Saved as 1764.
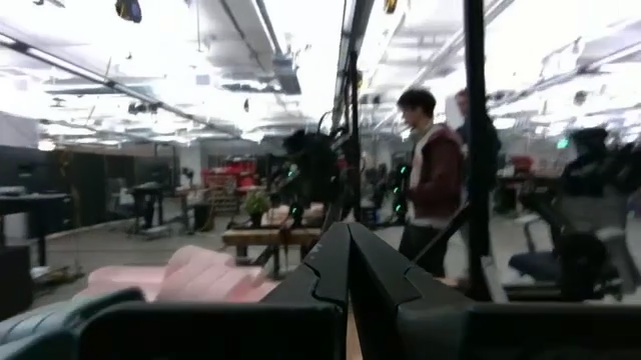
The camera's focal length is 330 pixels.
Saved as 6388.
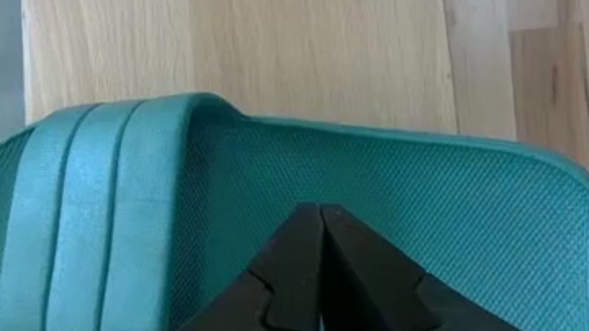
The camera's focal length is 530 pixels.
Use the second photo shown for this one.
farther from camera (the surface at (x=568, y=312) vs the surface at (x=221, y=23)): the surface at (x=221, y=23)
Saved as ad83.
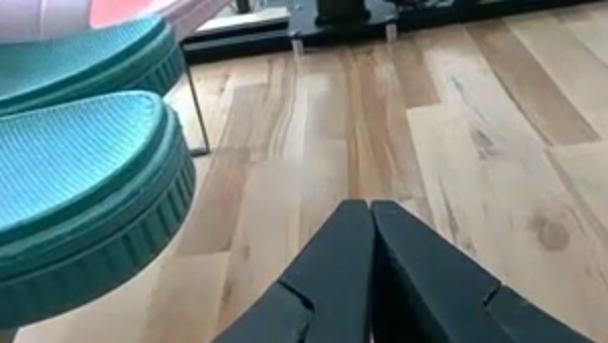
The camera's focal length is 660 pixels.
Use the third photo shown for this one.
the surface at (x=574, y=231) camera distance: 1.2 feet
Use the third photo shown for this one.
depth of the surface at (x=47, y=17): 1.0 feet
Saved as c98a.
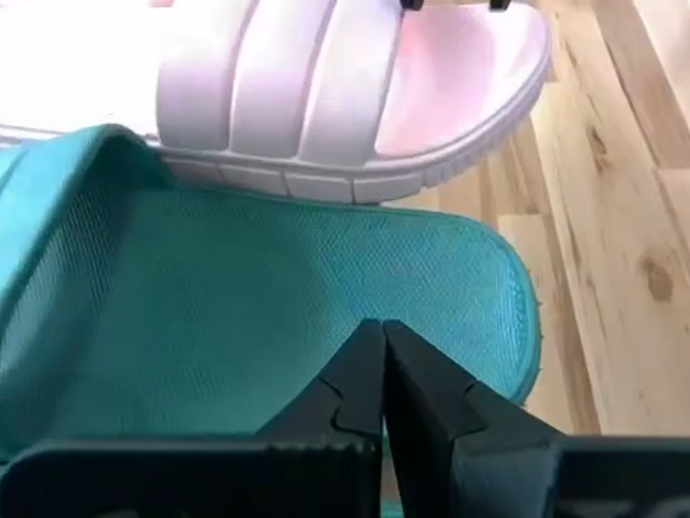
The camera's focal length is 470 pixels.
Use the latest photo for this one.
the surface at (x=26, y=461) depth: 0.1 feet
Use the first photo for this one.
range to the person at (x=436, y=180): 6.1 feet
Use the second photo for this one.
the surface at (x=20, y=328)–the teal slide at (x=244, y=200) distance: 0.3 feet
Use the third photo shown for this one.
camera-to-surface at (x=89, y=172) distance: 0.5 feet
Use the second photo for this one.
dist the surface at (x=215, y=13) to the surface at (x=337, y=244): 0.5 feet
